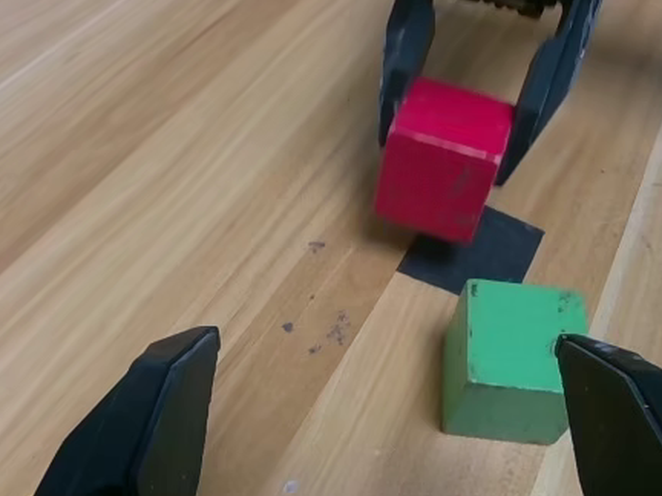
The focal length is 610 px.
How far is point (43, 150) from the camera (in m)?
0.28
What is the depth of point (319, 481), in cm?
19.9
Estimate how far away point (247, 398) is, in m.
0.21
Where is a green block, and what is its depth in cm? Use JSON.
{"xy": [500, 391], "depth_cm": 18.2}
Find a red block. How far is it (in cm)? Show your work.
Pixel: (449, 130)
Endpoints: (417, 230), (463, 91)
Apparent size = sqrt((463 - 417)^2 + (230 - 91)^2) = 146 px
Real size ≈ 5.3 cm
Depth = focal length * real size / apparent size = 610 * 5.3 / 146 = 22.1 cm
